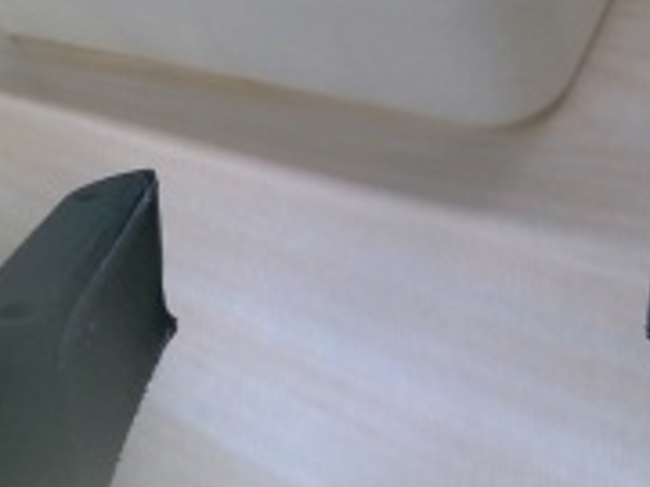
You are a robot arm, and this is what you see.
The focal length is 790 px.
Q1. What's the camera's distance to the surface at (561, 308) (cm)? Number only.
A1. 20.2

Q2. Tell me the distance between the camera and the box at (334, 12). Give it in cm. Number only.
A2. 21.7

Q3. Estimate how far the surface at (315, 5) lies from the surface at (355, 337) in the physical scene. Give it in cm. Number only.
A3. 9.4

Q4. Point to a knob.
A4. Not in the image.

